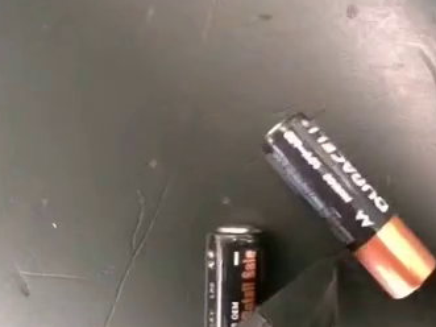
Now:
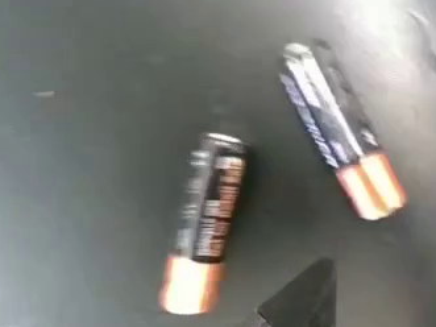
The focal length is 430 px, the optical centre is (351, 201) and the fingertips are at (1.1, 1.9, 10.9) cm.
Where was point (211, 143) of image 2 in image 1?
[220, 239]
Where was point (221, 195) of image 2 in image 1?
[243, 294]
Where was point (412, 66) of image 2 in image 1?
[426, 101]
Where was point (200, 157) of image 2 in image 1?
[213, 256]
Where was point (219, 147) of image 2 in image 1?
[228, 242]
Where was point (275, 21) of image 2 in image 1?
[267, 91]
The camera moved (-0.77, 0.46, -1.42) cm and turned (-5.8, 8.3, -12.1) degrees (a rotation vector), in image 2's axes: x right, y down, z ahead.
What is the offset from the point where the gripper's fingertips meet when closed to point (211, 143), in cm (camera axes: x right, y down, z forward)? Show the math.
Match in image 1: (220, 239)
Lens distortion: small
With the camera's turn undone = (220, 239) rotated by (5.8, -8.3, 12.1) degrees = (148, 160)
Disparity in x = 148 - 211 = -63 px
Pixels from centre = 148 - 351 = -203 px
Depth = (focal length × move right - pixels from centre × move ahead) / disparity = (430 × (-0.77) - (-203) × (-1.42)) / (-63) = (-331.1 - 288.26) / (-63) = -619.36 / (-63) = 9.8 cm
Right of the camera = (x - centre x) × depth / focal length = (211 - 351) × 9.8 / 430 = -3.2 cm
Down from the camera = (y - centre y) × depth / focal length = (143 - 201) × 9.8 / 430 = -1.3 cm
From the fingertips = (right, down, depth) - fingertips = (-3.2, -1.3, 9.8) - (1.1, 1.9, 10.9) = (-4.3, -3.2, -1.1) cm
Between the fingers? no
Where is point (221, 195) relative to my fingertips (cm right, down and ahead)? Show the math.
Match in image 1: (243, 294)
Lens distortion: small
With the camera's turn undone = (243, 294) rotated by (5.8, -8.3, 12.1) degrees = (163, 221)
Disparity in x = 163 - 221 = -58 px
Pixels from centre = 163 - 351 = -188 px
Depth = (focal length × move right - pixels from centre × move ahead) / disparity = (430 × (-0.77) - (-188) × (-1.42)) / (-58) = (-331.1 - 266.96) / (-58) = -598.06 / (-58) = 10.3 cm
Right of the camera = (x - centre x) × depth / focal length = (221 - 351) × 10.3 / 430 = -3.1 cm
Down from the camera = (y - centre y) × depth / focal length = (195 - 201) × 10.3 / 430 = -0.1 cm
From the fingertips = (right, down, depth) - fingertips = (-3.1, -0.1, 10.3) - (1.1, 1.9, 10.9) = (-4.2, -2.0, -0.6) cm
Between the fingers? no
